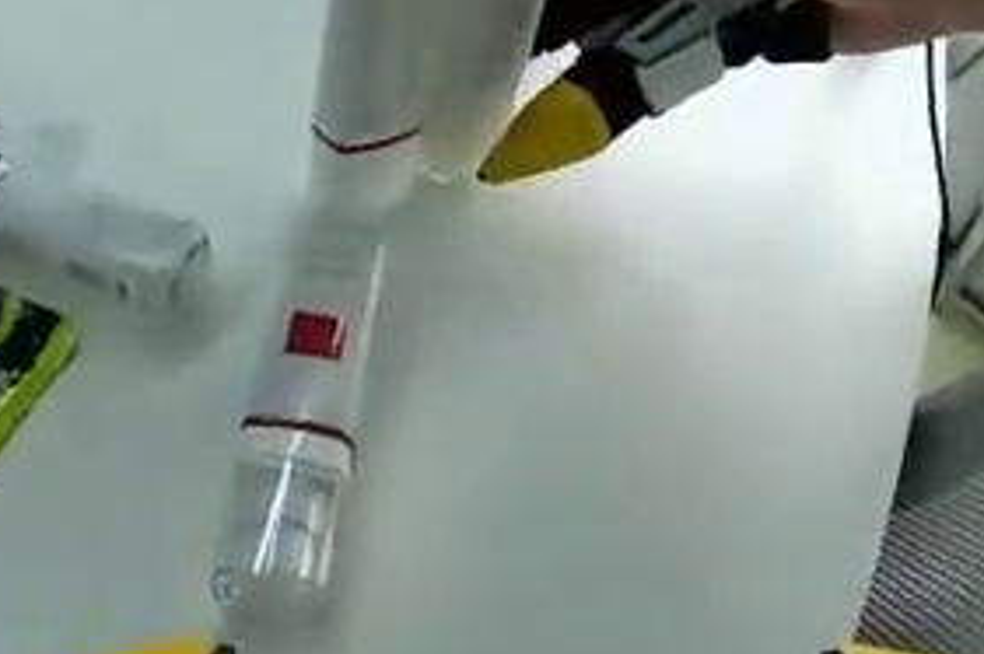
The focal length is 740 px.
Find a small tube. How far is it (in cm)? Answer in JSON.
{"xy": [302, 424], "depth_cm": 17.1}
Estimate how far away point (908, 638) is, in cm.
22.2
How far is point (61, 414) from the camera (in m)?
0.182
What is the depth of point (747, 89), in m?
0.493
